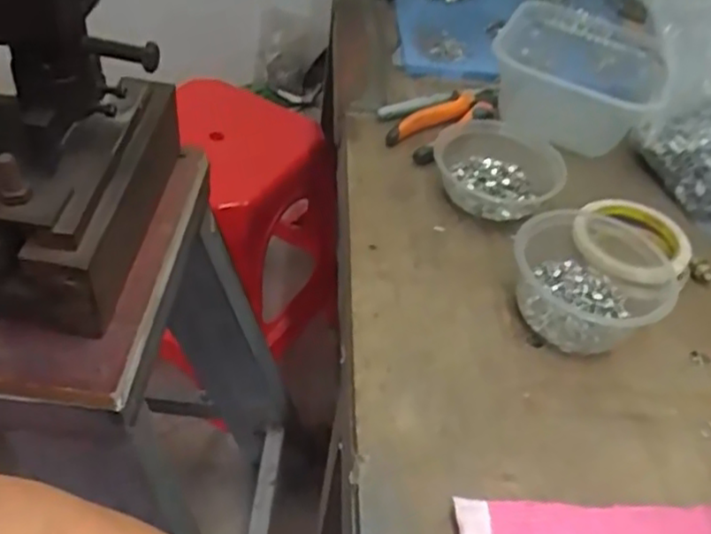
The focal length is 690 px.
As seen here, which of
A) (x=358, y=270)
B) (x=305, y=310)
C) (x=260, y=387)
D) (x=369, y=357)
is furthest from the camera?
(x=305, y=310)

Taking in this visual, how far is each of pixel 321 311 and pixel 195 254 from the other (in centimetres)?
55.1

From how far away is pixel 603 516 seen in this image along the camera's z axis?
16.18 inches

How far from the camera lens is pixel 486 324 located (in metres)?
0.524

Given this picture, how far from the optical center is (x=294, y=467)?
3.503 ft

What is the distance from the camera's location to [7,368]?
19.65 inches

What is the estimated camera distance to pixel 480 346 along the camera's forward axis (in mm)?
509

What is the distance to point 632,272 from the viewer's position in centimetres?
55.6

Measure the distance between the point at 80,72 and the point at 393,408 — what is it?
323mm

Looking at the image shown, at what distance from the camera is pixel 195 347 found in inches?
33.85

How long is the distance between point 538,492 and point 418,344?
13.1cm

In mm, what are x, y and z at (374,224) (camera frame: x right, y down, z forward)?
(16, -36, 575)

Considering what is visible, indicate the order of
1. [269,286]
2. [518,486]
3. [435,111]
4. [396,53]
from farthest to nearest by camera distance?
[269,286] > [396,53] > [435,111] > [518,486]

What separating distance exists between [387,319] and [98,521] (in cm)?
25.4

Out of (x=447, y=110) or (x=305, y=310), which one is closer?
(x=447, y=110)

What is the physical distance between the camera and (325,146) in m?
1.089

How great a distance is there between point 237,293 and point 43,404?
35.7cm

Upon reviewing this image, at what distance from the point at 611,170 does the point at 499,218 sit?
0.154 meters

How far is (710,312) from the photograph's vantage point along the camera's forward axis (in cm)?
56.0

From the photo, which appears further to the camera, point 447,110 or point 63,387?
point 447,110

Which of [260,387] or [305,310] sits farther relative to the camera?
[305,310]

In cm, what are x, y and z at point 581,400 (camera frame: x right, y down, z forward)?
(15.8, 9.3, 48.1)

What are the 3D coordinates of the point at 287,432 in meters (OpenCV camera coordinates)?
(-0.105, 0.258, 1.072)
